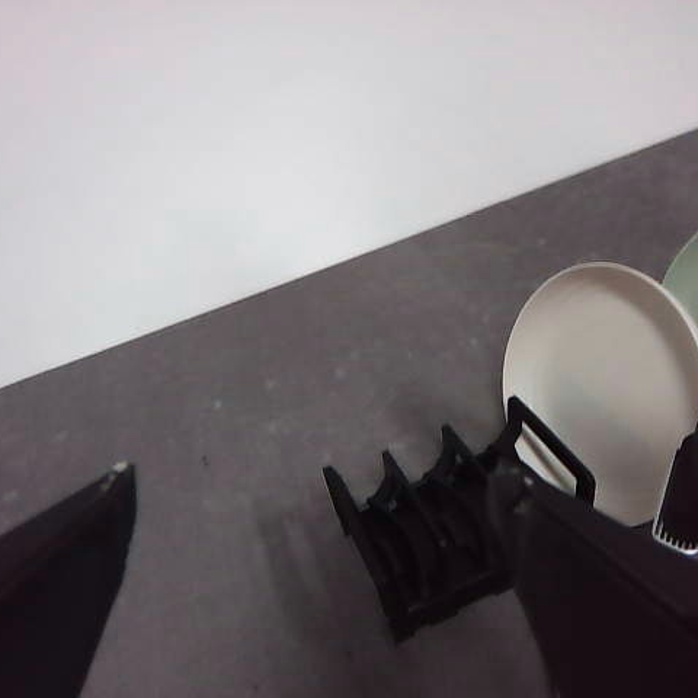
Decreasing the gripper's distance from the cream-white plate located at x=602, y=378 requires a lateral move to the right.
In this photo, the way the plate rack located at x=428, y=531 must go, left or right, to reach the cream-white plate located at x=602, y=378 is right.
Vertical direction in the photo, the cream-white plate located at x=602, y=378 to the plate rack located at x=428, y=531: down.
